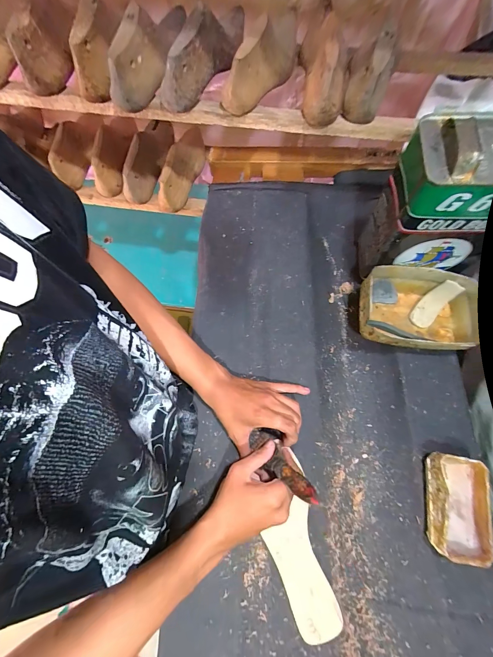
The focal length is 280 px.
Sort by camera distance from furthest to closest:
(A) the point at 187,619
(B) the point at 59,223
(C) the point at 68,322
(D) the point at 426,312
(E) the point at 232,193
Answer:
(E) the point at 232,193 → (D) the point at 426,312 → (A) the point at 187,619 → (B) the point at 59,223 → (C) the point at 68,322

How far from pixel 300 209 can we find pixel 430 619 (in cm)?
68.7

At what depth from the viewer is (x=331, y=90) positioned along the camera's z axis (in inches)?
14.80

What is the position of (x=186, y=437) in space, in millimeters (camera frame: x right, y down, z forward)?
(-85, 154, 403)

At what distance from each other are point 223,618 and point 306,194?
2.370 feet

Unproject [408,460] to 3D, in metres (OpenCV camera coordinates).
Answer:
(0.253, 0.206, 0.446)

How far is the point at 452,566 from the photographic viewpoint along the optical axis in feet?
1.30

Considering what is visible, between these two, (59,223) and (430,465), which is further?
(430,465)

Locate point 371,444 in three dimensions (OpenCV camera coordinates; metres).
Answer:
(0.207, 0.192, 0.471)

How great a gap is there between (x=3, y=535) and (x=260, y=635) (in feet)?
1.26

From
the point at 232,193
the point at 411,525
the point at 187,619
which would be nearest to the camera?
the point at 187,619

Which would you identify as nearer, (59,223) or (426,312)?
(59,223)

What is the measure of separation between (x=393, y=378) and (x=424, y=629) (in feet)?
1.10

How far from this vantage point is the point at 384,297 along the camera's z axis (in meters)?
0.51

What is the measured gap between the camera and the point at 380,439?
470 millimetres

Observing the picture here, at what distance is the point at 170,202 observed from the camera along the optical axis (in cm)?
59.6

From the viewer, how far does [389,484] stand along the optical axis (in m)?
0.45

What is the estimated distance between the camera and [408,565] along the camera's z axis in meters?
0.41

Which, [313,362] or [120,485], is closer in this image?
[120,485]

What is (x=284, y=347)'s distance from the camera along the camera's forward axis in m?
0.50

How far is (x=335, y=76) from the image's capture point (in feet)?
1.26

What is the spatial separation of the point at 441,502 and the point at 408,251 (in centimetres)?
36.1

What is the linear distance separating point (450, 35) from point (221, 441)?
0.96 metres
